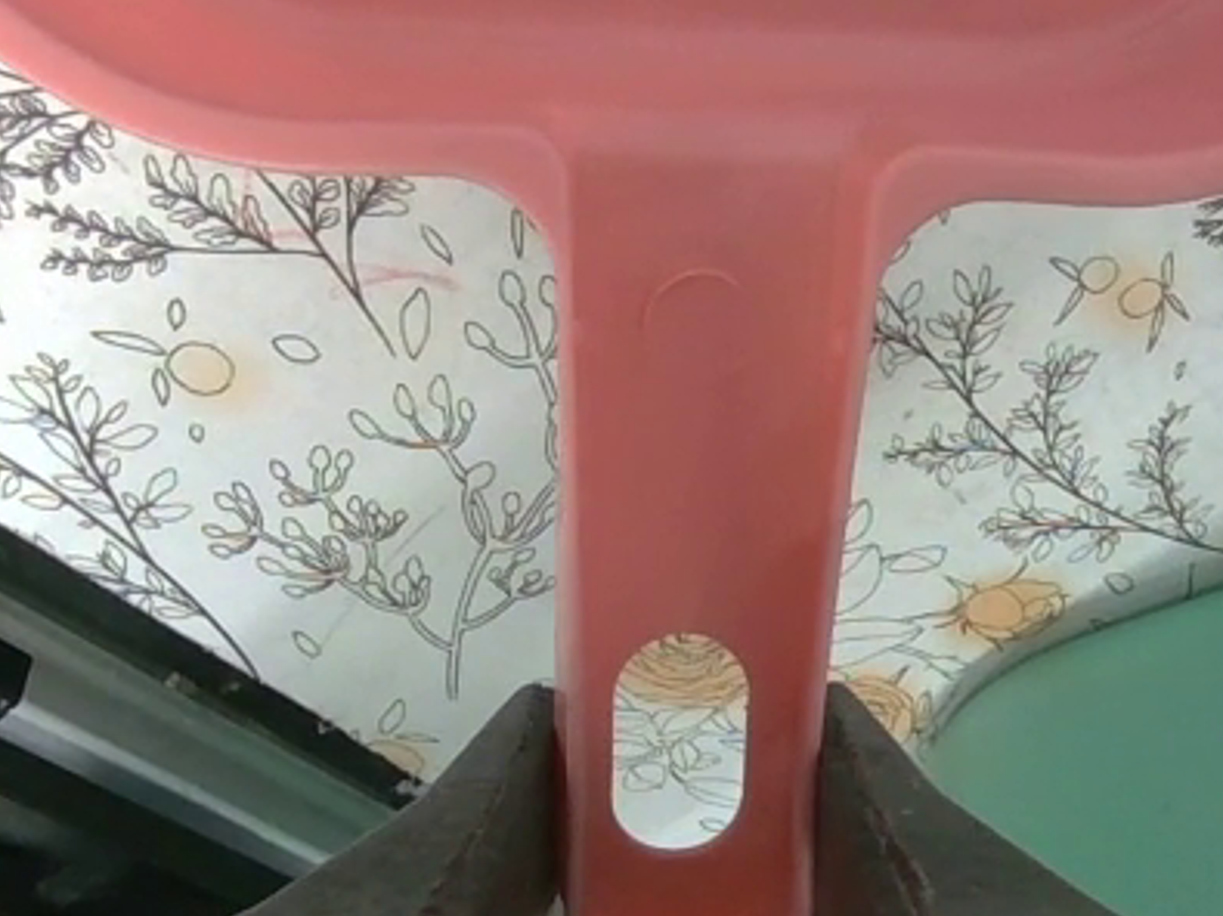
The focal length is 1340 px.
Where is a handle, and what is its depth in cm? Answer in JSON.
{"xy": [719, 286], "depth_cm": 10.4}
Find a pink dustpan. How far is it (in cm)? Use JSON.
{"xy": [757, 20], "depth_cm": 11.0}
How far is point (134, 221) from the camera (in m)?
0.172
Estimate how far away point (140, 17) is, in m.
0.102
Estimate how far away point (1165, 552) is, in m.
0.239
